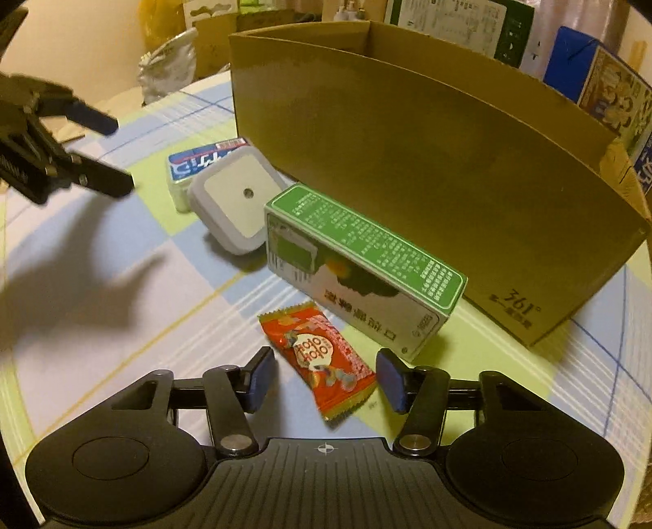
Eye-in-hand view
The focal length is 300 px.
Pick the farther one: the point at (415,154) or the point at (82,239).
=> The point at (82,239)
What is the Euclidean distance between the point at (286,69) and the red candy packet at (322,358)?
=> 19.9 cm
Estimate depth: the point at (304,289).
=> 19.3 cm
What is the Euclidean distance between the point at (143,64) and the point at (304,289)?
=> 121.7 cm
